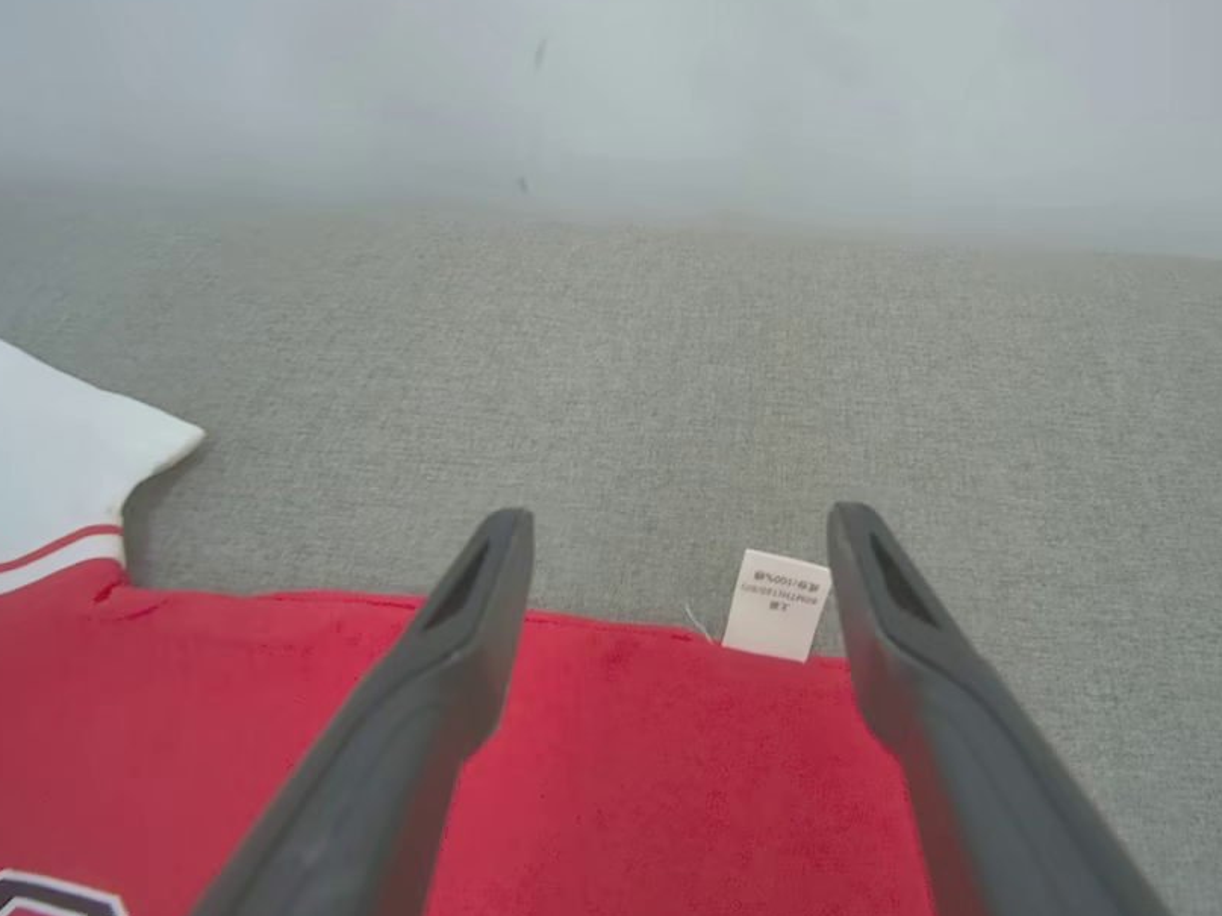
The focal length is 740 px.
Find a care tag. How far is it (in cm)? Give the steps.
Pixel: (777, 606)
Edges: (732, 595), (820, 617)
Apparent size = √((820 − 732)² + (617 − 595)²) = 91 px
Actual size ≈ 2.8 cm
Depth = focal length × actual size / apparent size = 740 × 2.8 / 91 = 22.8 cm
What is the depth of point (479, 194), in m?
0.503
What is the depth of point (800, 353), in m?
0.292
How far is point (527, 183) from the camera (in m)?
0.493
